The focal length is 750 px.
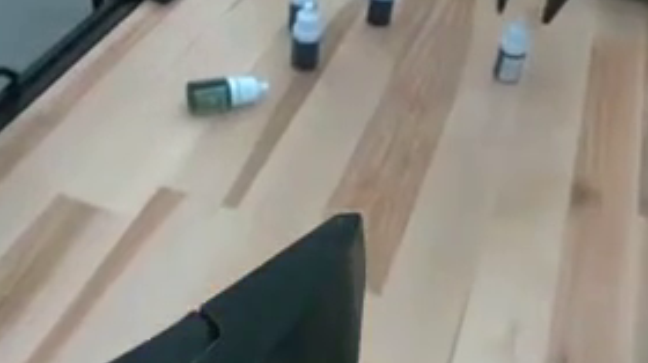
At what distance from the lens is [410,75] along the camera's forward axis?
0.520 metres

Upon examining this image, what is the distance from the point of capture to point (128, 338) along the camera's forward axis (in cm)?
36.5

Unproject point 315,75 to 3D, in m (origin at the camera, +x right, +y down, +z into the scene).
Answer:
(-0.004, -0.072, 0.510)

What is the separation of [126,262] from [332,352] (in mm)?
320

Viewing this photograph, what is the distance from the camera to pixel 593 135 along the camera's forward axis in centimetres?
48.9

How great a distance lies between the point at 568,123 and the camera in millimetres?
496

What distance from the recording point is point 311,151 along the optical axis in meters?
0.458

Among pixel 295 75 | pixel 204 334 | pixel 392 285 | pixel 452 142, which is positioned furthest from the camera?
pixel 295 75

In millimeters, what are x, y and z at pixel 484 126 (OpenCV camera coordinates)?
(106, -36, 488)

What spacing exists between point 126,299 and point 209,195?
0.075 meters

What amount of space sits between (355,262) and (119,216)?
1.093ft

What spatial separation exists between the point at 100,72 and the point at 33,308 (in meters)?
0.174

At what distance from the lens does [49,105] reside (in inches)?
18.51

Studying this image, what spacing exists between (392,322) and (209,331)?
311 millimetres

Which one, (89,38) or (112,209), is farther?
(89,38)

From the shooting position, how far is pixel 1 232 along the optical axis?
40.3 centimetres

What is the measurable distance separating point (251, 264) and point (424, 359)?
10.0cm

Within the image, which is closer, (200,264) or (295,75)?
(200,264)

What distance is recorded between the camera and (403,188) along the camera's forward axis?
1.455 ft

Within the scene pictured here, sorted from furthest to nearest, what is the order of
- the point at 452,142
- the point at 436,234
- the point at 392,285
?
the point at 452,142 → the point at 436,234 → the point at 392,285

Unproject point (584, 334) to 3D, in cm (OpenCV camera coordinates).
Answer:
(13.4, 7.9, 37.9)

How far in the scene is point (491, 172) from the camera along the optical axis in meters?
0.458

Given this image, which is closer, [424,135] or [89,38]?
[424,135]
